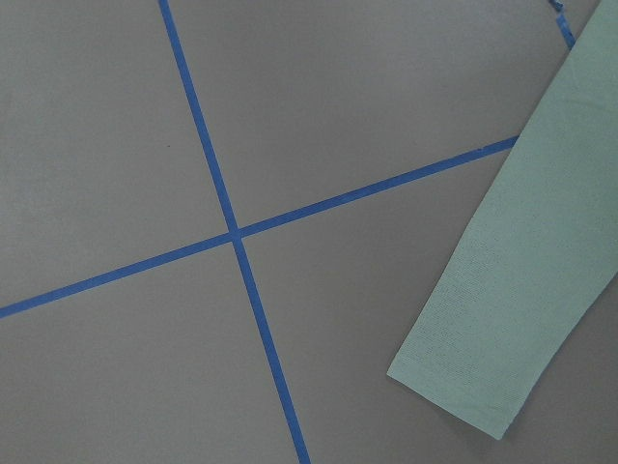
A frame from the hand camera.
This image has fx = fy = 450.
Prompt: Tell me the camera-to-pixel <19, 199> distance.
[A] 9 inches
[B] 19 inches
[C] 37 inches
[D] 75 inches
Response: [B] 19 inches

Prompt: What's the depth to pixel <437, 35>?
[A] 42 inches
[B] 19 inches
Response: [B] 19 inches

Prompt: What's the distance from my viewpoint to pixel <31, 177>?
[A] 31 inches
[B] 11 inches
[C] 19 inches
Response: [C] 19 inches

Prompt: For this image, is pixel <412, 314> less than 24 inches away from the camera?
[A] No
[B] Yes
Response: [B] Yes

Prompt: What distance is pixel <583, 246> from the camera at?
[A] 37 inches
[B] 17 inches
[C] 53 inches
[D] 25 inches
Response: [B] 17 inches

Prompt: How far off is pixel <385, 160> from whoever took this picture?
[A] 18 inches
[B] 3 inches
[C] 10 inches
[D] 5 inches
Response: [A] 18 inches

